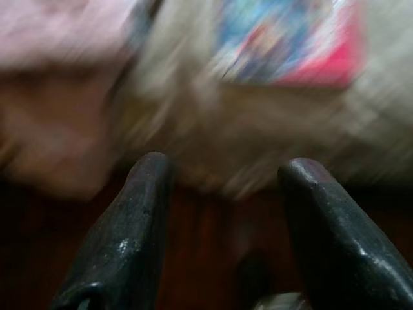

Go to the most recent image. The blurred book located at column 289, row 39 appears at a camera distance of 30cm.
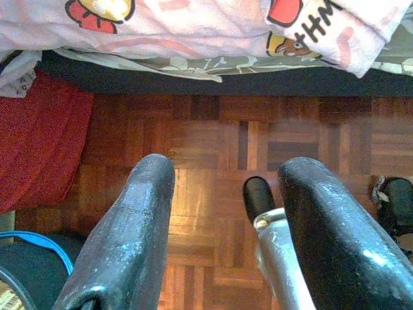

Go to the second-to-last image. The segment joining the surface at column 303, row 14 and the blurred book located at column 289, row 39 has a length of 4cm.
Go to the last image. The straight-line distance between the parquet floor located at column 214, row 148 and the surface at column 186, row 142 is 8cm.
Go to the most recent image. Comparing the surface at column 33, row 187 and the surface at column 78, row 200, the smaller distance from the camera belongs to the surface at column 33, row 187.
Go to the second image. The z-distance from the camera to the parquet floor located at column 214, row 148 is 70cm.
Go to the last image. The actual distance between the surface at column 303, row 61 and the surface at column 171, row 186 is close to 35cm.
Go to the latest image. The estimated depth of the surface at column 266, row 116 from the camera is 69cm.
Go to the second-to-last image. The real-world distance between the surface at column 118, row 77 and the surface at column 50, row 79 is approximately 6cm.
